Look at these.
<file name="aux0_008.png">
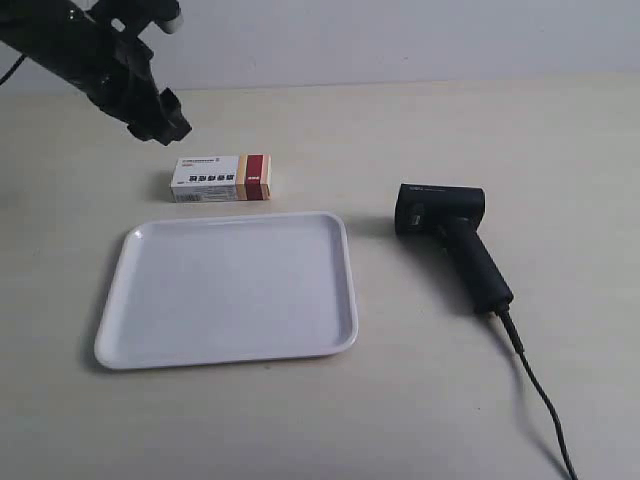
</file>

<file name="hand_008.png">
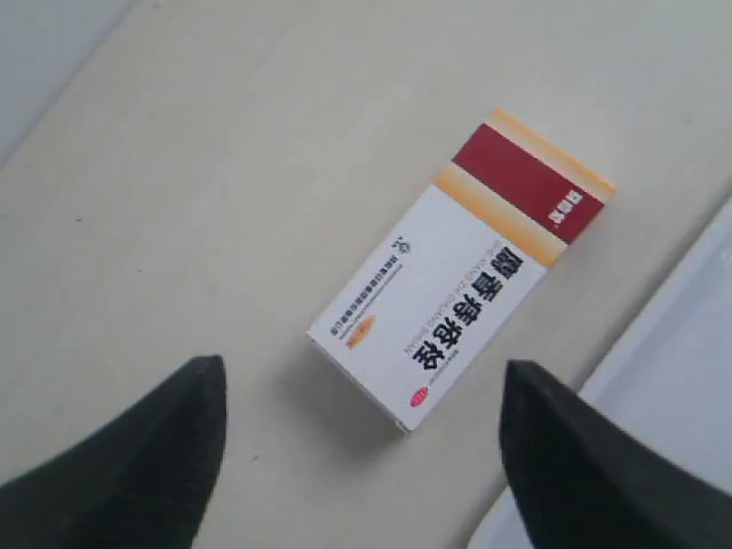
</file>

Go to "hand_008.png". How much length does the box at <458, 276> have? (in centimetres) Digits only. 12.3
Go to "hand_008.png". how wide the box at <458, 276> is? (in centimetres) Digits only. 5.9
